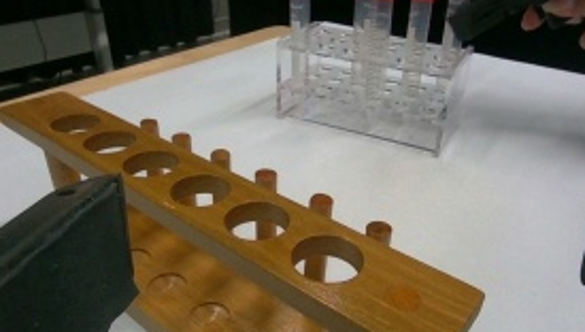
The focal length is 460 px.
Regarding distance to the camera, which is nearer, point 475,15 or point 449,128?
point 475,15

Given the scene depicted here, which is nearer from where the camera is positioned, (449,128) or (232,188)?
(232,188)

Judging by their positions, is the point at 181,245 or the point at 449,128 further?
the point at 449,128

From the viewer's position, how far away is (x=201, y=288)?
22.8 centimetres

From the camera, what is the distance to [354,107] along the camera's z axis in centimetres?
40.3

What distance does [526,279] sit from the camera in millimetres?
254

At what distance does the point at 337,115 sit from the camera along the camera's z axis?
0.416 meters

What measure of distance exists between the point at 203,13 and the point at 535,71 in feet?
8.162

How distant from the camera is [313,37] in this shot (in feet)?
1.398

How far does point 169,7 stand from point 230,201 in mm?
2652

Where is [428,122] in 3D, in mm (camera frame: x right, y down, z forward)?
(111, -35, 373)

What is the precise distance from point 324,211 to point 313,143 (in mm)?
208

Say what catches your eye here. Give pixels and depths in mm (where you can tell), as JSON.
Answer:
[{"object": "clear rack", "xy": [373, 79]}, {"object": "end tube", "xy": [462, 1], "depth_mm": 367}, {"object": "wooden rack", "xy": [256, 260], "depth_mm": 142}]

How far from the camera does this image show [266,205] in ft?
0.561

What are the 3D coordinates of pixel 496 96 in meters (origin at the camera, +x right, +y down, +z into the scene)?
(0.223, -0.075, 0.494)

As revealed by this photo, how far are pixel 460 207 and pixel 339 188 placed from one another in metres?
0.086

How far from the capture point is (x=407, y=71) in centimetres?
36.0

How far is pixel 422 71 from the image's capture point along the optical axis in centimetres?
35.8
